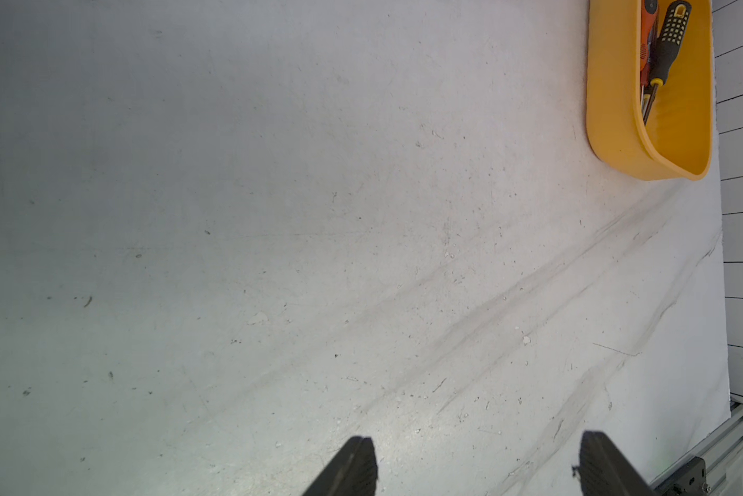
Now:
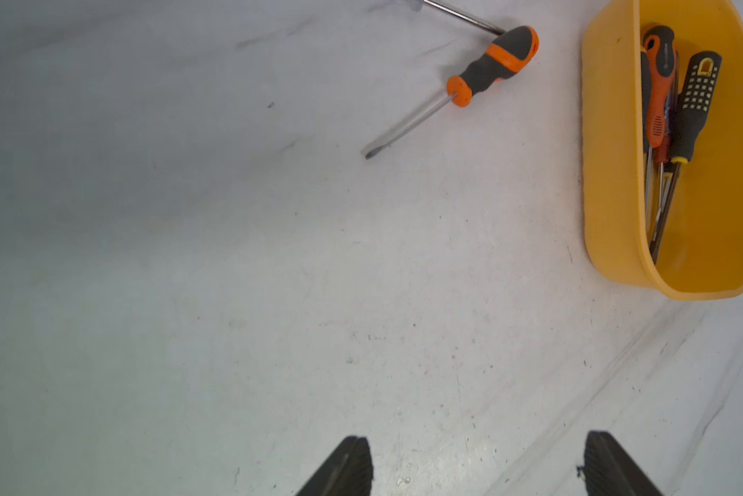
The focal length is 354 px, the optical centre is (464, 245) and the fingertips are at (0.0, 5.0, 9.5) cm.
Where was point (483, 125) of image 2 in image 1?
[520, 7]
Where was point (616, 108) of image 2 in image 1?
[620, 13]
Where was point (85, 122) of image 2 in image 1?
out of view
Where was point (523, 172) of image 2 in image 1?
[545, 55]
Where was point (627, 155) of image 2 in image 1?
[628, 55]
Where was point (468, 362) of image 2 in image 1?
[500, 184]
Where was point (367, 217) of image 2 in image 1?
[437, 40]
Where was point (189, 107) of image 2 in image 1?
out of view
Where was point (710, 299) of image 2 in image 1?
[679, 176]
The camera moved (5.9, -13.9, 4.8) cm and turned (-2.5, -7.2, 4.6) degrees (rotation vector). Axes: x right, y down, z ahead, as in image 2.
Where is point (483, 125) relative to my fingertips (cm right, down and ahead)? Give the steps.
Same point in image 1: (520, 7)
Lens distortion: small, but non-square pixels can throw off triangulation
Depth ≈ 25.3 cm
Right of the camera ≈ 1.4 cm
Down from the camera ≈ -8.1 cm
From the fingertips = (right, down, depth) - fingertips = (1.4, -8.1, 25.3) - (0.0, 5.0, 9.5) = (1.4, -13.1, 15.8) cm
Would the fingertips close on that exact spot? no
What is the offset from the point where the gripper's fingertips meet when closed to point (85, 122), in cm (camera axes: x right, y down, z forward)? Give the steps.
Same point in image 1: out of view, so can't triangulate
Depth ≈ 15.4 cm
Right of the camera ≈ -16.6 cm
Down from the camera ≈ -5.0 cm
From the fingertips = (right, down, depth) - fingertips = (-16.6, -5.0, 15.4) - (0.0, 5.0, 9.5) = (-16.6, -10.0, 5.9) cm
Would the fingertips close on that exact spot? no
